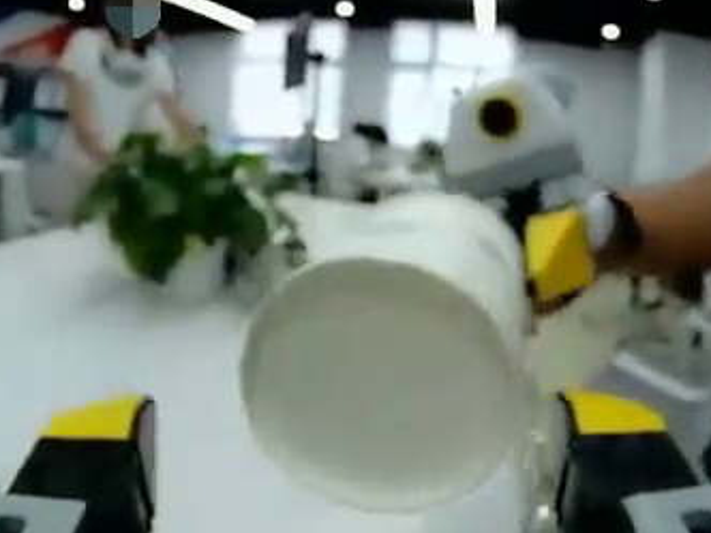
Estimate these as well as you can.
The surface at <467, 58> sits 504.6 centimetres from the camera.
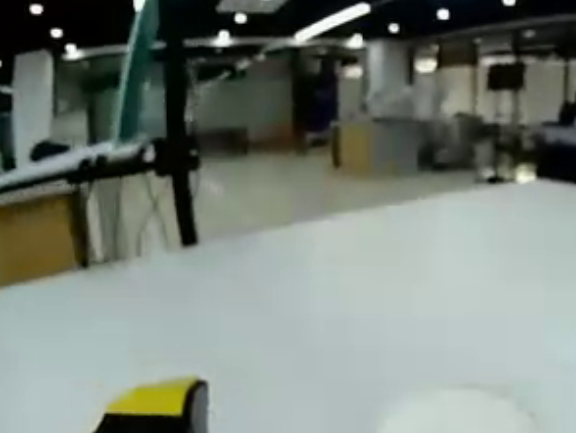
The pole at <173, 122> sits 68.3 centimetres from the camera.
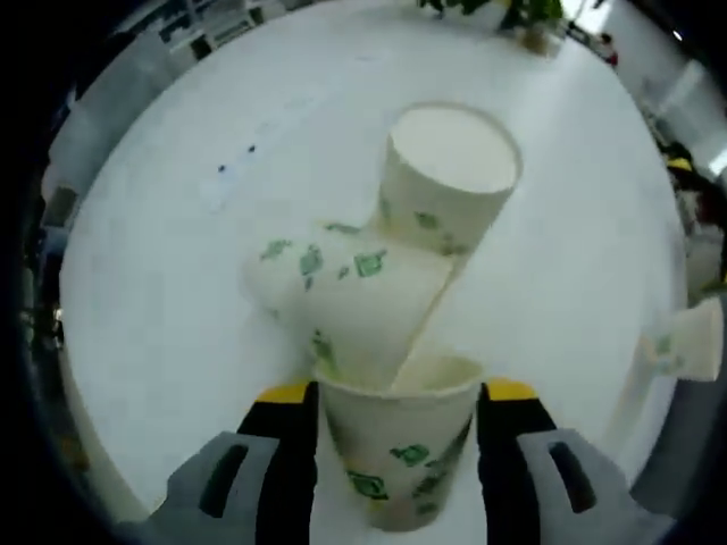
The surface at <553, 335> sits 14.0 centimetres from the camera.
